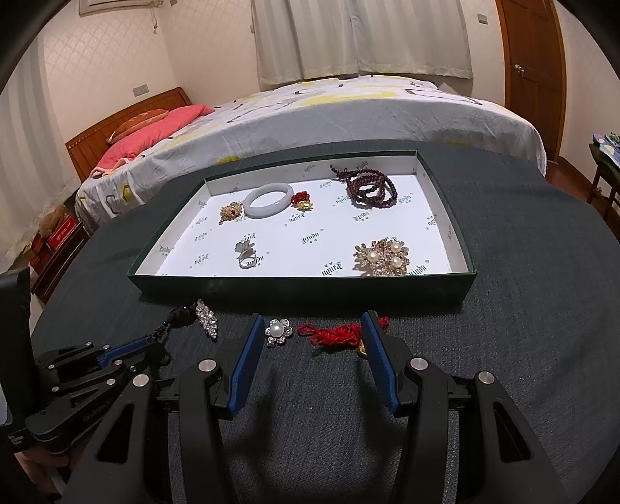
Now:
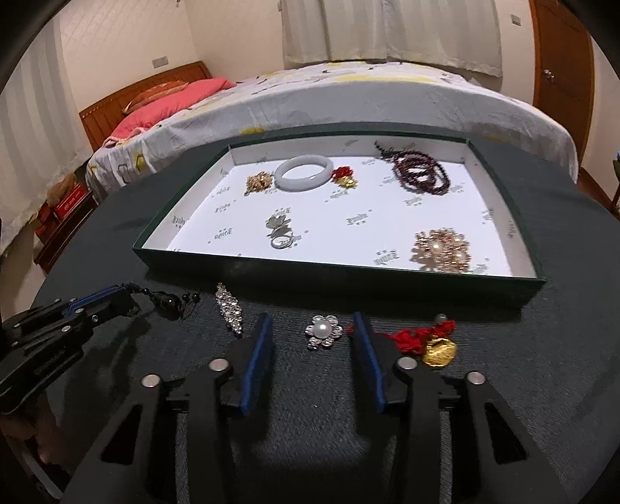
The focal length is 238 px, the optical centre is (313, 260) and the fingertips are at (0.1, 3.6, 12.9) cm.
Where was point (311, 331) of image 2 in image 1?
[268, 332]
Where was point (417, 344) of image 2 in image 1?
[351, 336]
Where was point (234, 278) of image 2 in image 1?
[209, 295]
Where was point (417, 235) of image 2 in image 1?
[357, 247]
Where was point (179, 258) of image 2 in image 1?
[167, 281]
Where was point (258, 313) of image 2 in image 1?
[230, 321]
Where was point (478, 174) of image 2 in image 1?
[426, 183]
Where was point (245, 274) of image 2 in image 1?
[218, 291]
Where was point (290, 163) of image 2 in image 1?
[257, 192]
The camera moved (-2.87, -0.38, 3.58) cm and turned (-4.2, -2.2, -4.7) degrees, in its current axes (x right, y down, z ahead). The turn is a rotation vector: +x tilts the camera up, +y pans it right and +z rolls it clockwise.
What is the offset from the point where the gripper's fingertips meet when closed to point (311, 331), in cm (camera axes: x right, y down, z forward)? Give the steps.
In image 1: (268, 332)
Lens distortion: small
Corrected for the turn = (268, 332) rotated by (4.2, 2.2, 4.7) degrees = (273, 310)
Disparity in x = 273 − 311 = -38 px
Pixels from centre = 273 − 313 = -40 px
Depth = (focal length × move right − pixels from centre × move ahead) ÷ disparity = (238 × (-2.87) − (-40) × 3.58) ÷ (-38) = (-683.06 − (-143.2)) ÷ (-38) = -539.86 ÷ (-38) = 14.2 cm
Right of the camera ≈ -0.1 cm
Down from the camera ≈ 4.4 cm
Offset = (right, down, depth) − fingertips = (-0.1, 4.4, 14.2) − (0.1, 3.6, 12.9) = (-0.2, 0.8, 1.3) cm
Between the fingers? maybe
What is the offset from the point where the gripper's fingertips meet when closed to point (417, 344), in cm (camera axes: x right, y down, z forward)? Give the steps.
In image 1: (351, 336)
Lens distortion: too large to triangulate
Estimated depth ≈ 11.4 cm
Right of the camera ≈ 5.6 cm
Down from the camera ≈ 4.5 cm
Offset = (right, down, depth) − fingertips = (5.6, 4.5, 11.4) − (0.1, 3.6, 12.9) = (5.5, 0.9, -1.5) cm
Between the fingers? no
